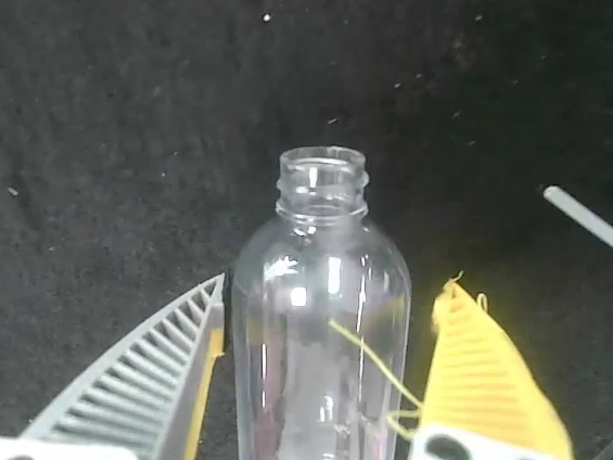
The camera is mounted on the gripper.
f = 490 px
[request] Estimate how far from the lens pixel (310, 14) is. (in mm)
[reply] Roughly 110 millimetres
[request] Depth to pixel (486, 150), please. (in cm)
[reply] Roughly 12.0 centimetres
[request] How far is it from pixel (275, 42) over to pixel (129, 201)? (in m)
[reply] Roughly 0.057 metres
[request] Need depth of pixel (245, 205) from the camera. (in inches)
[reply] Roughly 5.1 inches
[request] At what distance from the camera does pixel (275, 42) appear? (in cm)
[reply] Roughly 11.3 centimetres
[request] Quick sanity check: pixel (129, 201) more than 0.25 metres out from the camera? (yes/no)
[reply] No
